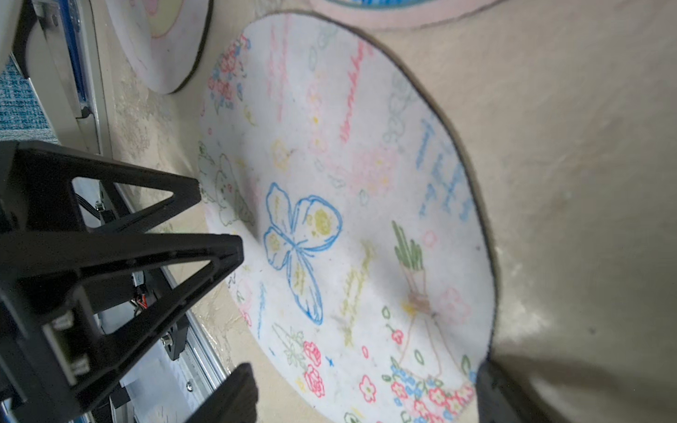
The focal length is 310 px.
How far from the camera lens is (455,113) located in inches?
3.18

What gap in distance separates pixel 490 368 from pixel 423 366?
29 mm

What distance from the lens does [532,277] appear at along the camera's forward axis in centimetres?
7.7

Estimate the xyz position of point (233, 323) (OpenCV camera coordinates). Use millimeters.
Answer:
(-71, 72, 224)

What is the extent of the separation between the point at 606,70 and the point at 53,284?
0.556 ft

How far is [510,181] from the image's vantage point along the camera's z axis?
2.95 inches

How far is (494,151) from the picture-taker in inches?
2.99

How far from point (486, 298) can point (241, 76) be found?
13.1 cm

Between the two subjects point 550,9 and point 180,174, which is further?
point 180,174

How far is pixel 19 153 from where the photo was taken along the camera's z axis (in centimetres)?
16.2

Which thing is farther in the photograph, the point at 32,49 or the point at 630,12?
the point at 32,49

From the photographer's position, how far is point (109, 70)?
0.274 meters

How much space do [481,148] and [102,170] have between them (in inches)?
7.63

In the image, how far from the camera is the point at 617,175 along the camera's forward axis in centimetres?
6.0

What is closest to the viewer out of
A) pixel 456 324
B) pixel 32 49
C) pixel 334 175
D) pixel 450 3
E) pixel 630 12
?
pixel 630 12

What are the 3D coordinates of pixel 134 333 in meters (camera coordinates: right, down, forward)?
(-0.085, 0.048, 0.142)

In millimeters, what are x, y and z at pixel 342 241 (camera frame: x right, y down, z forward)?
(2, 11, 125)

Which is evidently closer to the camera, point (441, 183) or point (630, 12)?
point (630, 12)

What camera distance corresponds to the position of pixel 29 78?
11.80 inches

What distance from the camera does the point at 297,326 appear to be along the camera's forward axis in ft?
0.541

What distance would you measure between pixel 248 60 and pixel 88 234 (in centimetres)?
8.8

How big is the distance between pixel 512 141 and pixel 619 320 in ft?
0.148

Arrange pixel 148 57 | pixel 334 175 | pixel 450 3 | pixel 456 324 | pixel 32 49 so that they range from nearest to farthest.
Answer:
pixel 450 3 < pixel 456 324 < pixel 334 175 < pixel 148 57 < pixel 32 49
